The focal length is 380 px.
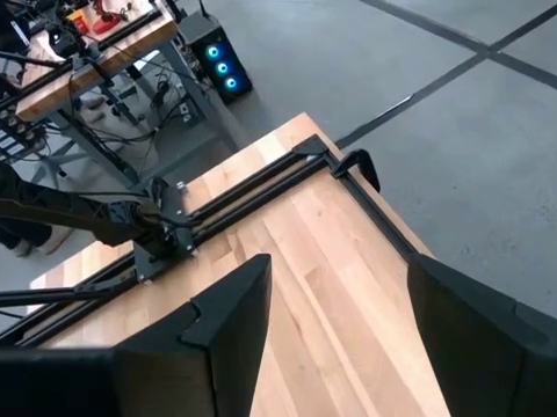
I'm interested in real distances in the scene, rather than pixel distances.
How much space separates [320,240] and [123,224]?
1.065 ft

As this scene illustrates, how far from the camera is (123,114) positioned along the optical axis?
293.6 centimetres

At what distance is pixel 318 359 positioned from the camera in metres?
0.527

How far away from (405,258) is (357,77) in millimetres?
2004

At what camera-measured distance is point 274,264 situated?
657mm

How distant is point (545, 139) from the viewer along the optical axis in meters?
1.524

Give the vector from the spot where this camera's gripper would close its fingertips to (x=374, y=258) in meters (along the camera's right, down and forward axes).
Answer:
(0.132, 0.062, 0.475)

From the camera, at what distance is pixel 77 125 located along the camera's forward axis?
1801 millimetres

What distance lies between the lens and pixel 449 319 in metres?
0.079

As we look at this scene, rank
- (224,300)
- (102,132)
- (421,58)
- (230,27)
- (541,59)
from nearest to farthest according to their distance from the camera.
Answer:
(224,300) → (541,59) → (421,58) → (102,132) → (230,27)

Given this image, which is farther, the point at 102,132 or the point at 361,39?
the point at 102,132

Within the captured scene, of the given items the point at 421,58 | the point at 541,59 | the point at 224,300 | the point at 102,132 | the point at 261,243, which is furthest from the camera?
the point at 102,132

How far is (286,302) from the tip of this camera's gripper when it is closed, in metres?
0.513

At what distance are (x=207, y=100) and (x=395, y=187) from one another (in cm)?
108.3

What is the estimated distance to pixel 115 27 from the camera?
1.822 metres

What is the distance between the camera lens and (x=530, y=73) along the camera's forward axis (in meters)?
1.772

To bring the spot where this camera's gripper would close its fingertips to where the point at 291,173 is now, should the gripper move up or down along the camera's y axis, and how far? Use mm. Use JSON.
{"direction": "up", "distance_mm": 88}

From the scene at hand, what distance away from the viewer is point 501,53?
76.07 inches

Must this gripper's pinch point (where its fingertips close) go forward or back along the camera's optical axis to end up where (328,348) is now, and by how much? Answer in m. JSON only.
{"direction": "forward", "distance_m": 0.424}

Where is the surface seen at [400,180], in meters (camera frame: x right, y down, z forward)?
(0.572, -0.132, 1.712)

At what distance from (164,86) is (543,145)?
7.746 feet

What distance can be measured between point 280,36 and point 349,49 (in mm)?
747

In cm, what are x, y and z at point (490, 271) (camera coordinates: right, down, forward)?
(76.8, 23.0, 130.2)

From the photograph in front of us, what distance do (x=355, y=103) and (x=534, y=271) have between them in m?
1.328

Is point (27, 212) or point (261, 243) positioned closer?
point (27, 212)

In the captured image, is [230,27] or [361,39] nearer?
[361,39]

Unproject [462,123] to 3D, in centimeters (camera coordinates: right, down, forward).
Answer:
(90.2, -41.8, 176.7)
